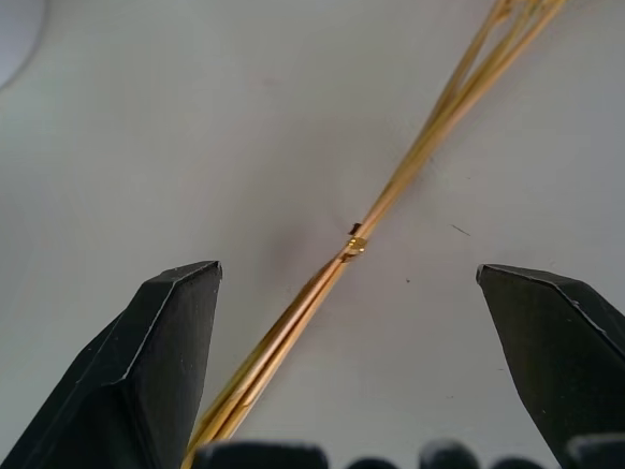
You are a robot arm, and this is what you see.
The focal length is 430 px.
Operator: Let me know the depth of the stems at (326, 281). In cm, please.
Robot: 11.9 centimeters
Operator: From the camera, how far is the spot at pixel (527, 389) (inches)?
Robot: 3.3 inches
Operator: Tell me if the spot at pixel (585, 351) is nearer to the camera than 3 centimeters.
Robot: nope
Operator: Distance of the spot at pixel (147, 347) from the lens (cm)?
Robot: 6.3 centimeters
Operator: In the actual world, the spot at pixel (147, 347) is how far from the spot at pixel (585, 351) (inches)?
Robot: 2.7 inches
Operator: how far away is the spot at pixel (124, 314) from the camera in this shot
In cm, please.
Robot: 6.8 centimeters
